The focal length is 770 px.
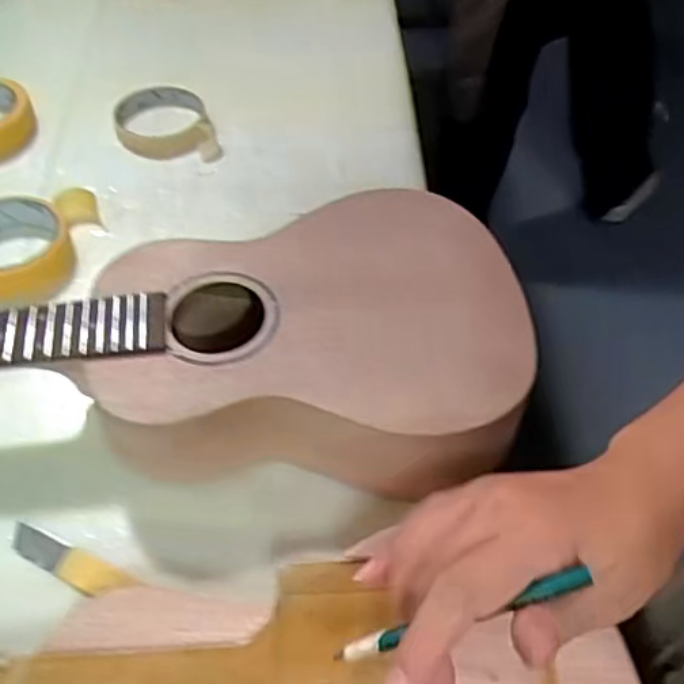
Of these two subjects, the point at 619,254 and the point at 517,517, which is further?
the point at 619,254

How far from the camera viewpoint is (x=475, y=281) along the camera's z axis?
495mm

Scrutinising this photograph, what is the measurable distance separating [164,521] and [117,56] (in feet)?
1.988

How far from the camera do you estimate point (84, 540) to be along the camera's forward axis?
0.447 meters

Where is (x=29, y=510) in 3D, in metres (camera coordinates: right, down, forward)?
(-0.188, 0.102, 0.458)

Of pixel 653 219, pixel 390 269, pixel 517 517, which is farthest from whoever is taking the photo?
pixel 653 219

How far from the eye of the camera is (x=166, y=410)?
427 mm

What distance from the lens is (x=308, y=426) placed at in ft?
1.451

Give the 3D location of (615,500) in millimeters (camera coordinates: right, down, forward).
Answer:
(107, 62, 306)

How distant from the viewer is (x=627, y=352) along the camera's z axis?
1.623m

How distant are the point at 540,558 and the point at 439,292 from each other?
0.243 metres

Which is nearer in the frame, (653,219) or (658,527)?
(658,527)

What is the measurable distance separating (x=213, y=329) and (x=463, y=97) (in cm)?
86.1

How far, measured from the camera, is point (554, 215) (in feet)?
5.335

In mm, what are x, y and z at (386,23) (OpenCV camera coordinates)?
(47, -338, 819)

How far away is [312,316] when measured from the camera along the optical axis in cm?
47.2

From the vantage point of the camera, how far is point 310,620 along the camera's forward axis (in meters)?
0.348

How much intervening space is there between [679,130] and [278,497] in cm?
163.9

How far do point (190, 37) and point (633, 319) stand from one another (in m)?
1.113

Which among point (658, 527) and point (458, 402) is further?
point (458, 402)

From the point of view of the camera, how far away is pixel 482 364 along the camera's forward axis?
449 mm

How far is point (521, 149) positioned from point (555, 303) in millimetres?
326

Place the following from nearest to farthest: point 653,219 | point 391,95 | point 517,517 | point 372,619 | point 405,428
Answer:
point 517,517, point 372,619, point 405,428, point 391,95, point 653,219
